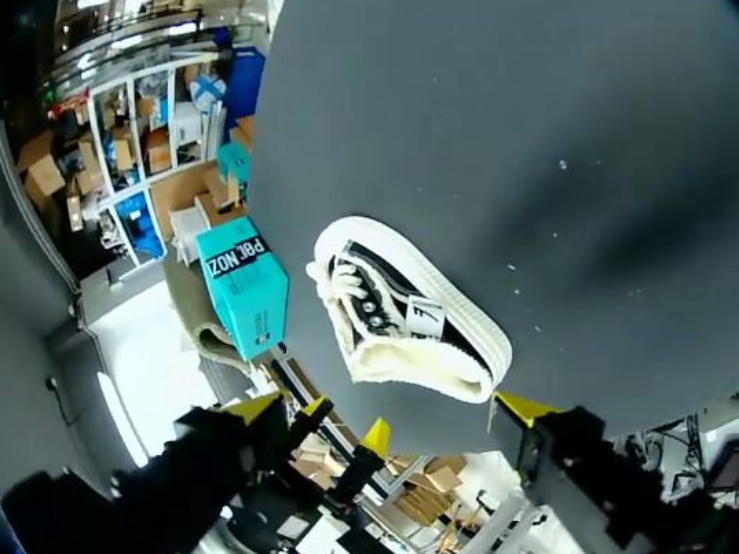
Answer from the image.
### Identify whichever of point <212, 128> and point <164, 333> lies farther from the camera.
Point <164, 333>

### Next: point <183, 292> or point <461, 381>, which is closer to the camera?
Point <461, 381>

### In three-dimensional space, how far apart are point <164, 333> and point <403, 182>?
374 cm

### how far apart point <461, 381> and point <212, 128>
248 cm

